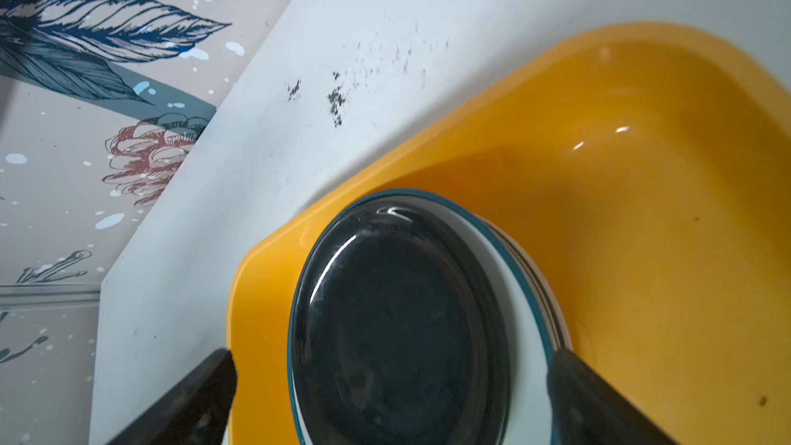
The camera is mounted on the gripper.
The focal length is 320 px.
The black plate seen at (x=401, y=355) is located eleven centimetres from the end effector's fingertips.
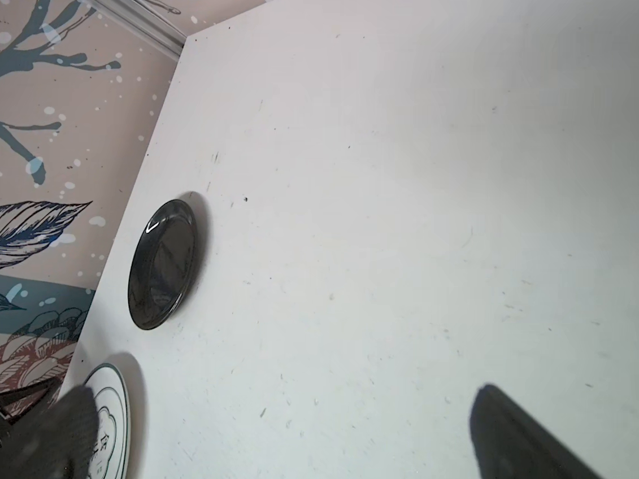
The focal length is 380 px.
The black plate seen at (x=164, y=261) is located forty-one centimetres from the end effector's fingertips.
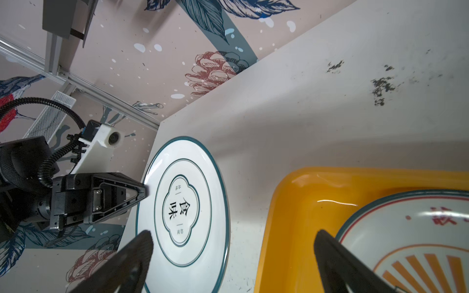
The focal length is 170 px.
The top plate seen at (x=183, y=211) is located eleven centimetres from the end effector's fingertips.
